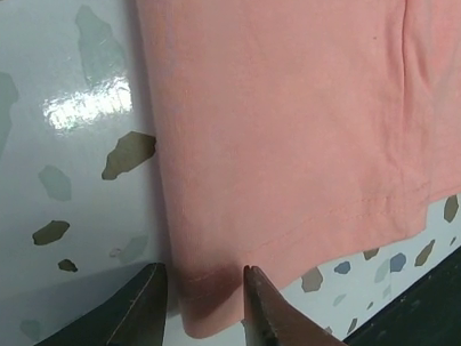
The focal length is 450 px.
Q: Hey, is the pink cloth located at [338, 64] within 0.16m of your fingertips right now?
A. Yes
B. No
A: A. Yes
